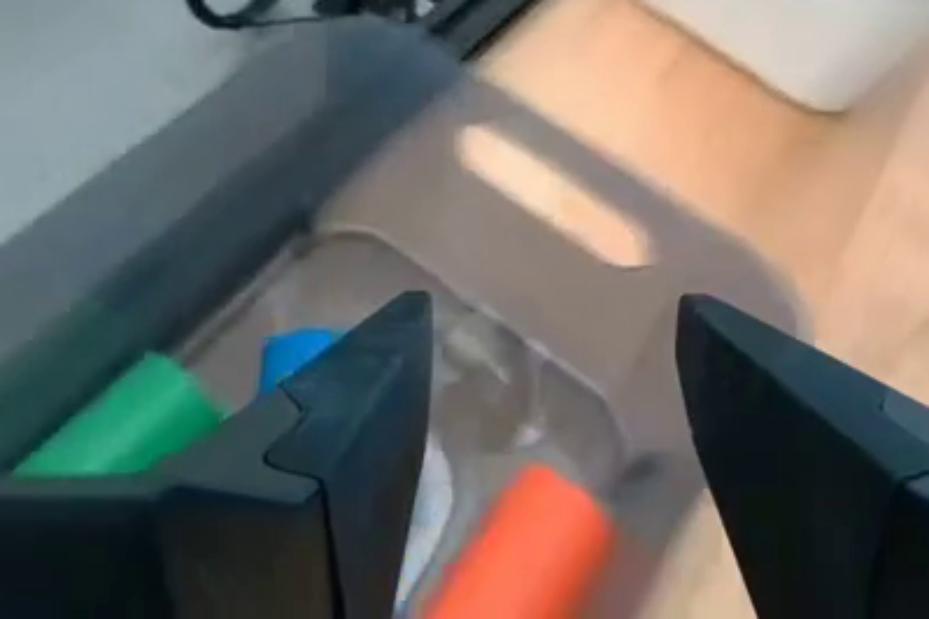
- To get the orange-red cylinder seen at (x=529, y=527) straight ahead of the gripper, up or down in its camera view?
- down
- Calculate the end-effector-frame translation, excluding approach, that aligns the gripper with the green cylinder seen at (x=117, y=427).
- left 9.4 cm and down 5.0 cm
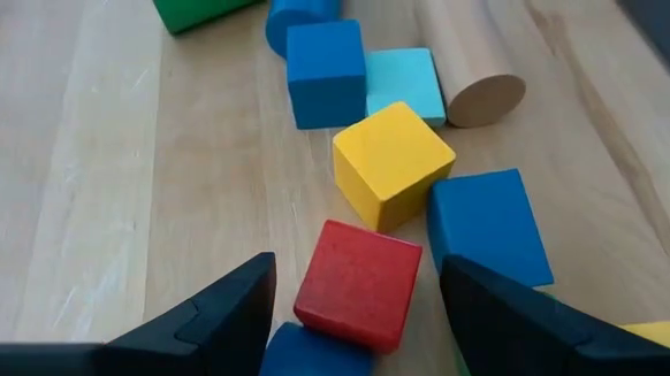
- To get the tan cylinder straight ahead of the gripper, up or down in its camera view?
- up
